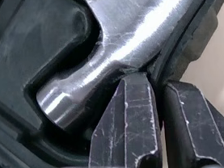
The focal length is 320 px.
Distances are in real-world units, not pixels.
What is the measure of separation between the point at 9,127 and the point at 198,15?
77 millimetres

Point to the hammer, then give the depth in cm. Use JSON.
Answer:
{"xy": [145, 13], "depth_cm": 10.5}

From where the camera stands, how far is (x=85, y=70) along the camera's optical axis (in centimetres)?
11.1

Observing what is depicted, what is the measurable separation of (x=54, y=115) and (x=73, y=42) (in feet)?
0.088

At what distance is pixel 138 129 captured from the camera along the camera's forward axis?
2.74 inches

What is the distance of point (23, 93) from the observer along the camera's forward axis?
0.119m

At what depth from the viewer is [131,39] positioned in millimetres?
106

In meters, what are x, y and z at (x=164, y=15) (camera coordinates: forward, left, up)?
(0.103, -0.017, 0.022)

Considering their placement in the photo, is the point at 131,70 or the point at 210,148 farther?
the point at 131,70

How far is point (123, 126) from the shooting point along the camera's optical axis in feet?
0.237

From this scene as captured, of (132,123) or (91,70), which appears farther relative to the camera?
(91,70)

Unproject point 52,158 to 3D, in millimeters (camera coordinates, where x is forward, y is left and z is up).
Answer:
(114, 21, -26)

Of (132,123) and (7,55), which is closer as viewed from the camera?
(132,123)

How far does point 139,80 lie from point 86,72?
2.3cm

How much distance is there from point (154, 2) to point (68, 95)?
4.3cm

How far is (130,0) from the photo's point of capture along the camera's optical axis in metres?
0.107

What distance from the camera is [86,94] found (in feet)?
0.368

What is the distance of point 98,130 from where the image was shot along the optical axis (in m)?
0.075
